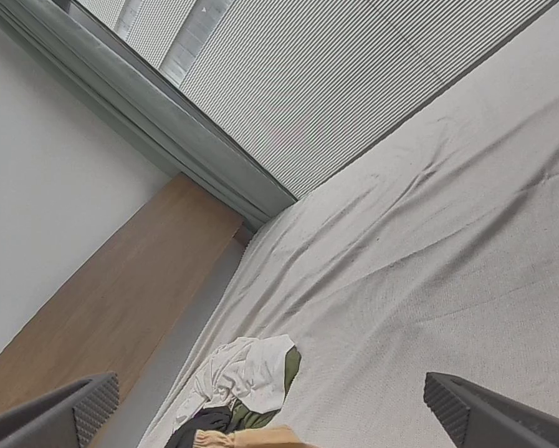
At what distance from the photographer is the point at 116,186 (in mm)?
1324

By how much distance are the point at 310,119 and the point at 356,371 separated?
3.412 ft

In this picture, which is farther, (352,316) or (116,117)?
(116,117)

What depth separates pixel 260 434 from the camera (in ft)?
0.739

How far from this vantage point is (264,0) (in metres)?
1.037

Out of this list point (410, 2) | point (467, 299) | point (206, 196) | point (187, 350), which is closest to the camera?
point (467, 299)

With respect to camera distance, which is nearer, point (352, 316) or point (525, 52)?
point (352, 316)

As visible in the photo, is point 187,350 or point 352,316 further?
point 187,350

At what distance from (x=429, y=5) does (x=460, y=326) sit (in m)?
1.028

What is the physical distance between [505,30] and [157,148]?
4.788 ft

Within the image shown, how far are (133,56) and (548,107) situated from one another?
156.3 centimetres

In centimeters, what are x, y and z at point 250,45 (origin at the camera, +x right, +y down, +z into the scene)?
(-11.0, -69.7, 116.2)

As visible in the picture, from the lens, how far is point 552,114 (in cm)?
42.1

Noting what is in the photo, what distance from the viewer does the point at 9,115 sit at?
1114 mm

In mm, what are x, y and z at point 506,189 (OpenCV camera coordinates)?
(339, -50, 421)

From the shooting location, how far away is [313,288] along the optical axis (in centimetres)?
70.4

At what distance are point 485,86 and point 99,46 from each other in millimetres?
1482

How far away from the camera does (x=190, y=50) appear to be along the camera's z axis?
125.4 centimetres

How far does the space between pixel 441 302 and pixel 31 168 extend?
1.453m

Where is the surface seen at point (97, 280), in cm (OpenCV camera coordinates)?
(-63.6, 20.0, 102.7)

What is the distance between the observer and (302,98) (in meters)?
1.222

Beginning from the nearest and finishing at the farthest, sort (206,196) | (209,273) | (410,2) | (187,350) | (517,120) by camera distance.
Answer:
1. (517,120)
2. (410,2)
3. (187,350)
4. (209,273)
5. (206,196)

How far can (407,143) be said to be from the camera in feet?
2.839
